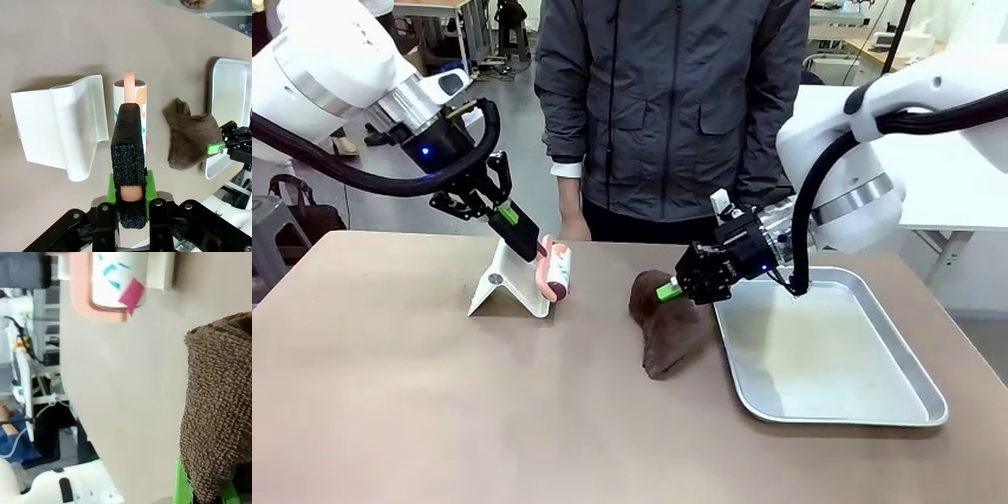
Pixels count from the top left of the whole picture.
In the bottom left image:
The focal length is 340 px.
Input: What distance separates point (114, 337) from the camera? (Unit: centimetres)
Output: Close to 47 centimetres.
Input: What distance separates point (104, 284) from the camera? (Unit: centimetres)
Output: Close to 25 centimetres.
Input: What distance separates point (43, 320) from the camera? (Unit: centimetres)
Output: Close to 195 centimetres.
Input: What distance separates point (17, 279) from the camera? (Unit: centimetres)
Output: Close to 27 centimetres.
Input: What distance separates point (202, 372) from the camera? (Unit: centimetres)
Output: Close to 12 centimetres.
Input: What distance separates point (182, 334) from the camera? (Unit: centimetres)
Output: Close to 31 centimetres.
